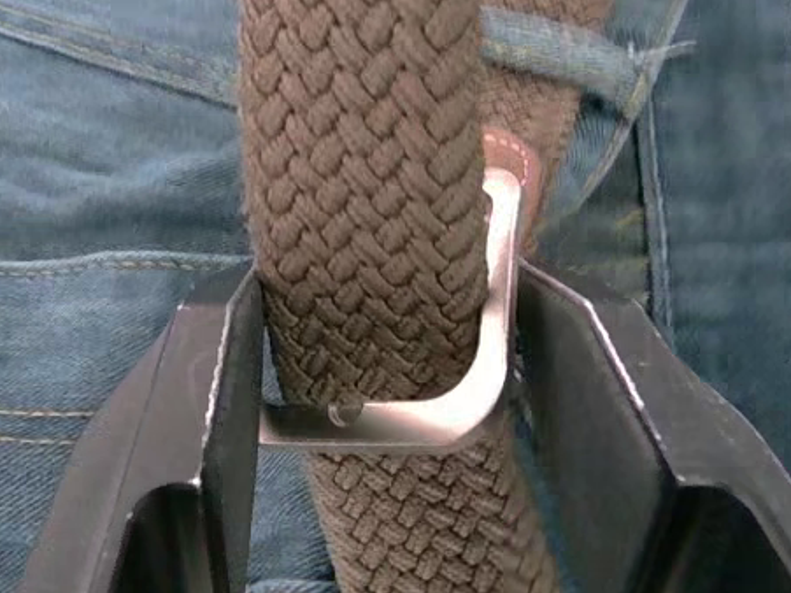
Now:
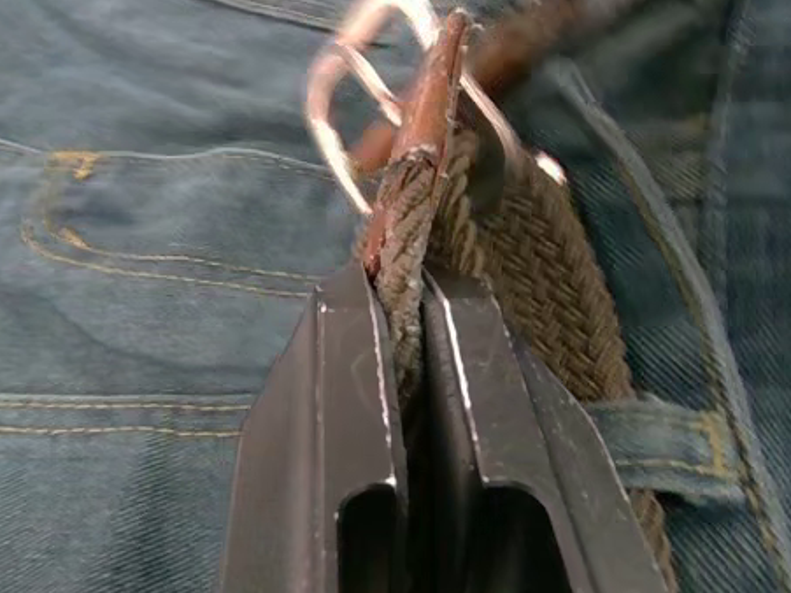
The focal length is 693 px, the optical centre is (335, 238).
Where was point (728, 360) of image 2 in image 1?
hidden
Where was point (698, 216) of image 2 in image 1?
hidden
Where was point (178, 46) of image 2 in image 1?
[11, 112]
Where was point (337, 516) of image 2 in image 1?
on the gripper
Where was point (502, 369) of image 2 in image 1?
on the gripper
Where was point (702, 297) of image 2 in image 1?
hidden
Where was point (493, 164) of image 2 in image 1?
moved
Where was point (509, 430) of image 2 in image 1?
on the gripper
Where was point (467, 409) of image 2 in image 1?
on the gripper
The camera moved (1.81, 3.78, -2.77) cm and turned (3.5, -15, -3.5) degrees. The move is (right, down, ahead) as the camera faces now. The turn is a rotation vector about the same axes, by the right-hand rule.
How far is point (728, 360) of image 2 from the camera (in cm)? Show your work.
Same point in image 1: hidden, so can't triangulate
Depth ≈ 12.9 cm
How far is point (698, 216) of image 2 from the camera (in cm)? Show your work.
Same point in image 1: hidden, so can't triangulate
Depth ≈ 14.6 cm
